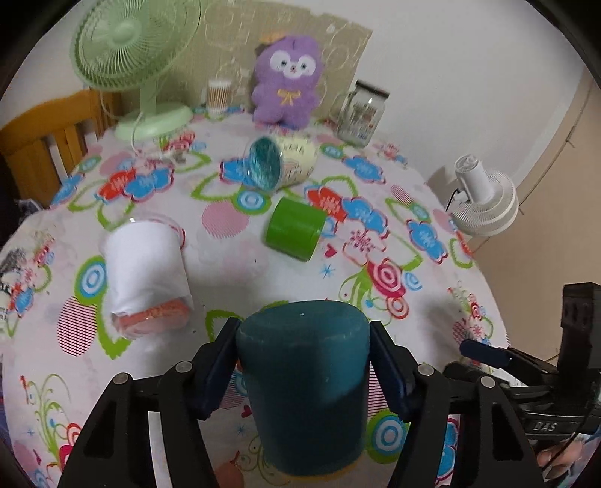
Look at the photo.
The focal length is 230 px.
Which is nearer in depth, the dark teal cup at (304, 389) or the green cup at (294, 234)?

the dark teal cup

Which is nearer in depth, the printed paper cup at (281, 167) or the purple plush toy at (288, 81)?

the printed paper cup

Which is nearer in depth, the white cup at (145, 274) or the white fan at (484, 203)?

the white cup

